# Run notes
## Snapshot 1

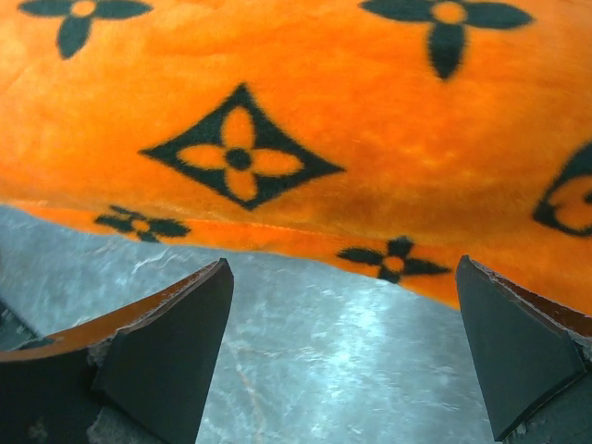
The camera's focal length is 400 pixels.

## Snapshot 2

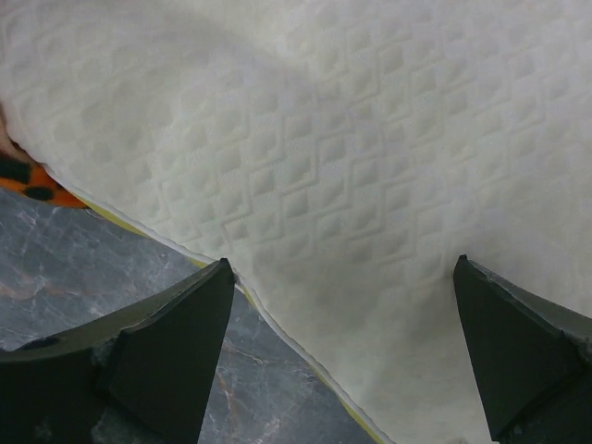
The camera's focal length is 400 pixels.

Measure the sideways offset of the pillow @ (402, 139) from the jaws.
right by 0.023 metres
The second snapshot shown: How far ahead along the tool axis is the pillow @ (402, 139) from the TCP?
0.047 metres
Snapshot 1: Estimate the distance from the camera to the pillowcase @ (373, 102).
0.151 metres
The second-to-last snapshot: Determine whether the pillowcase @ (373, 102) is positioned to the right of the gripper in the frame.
yes
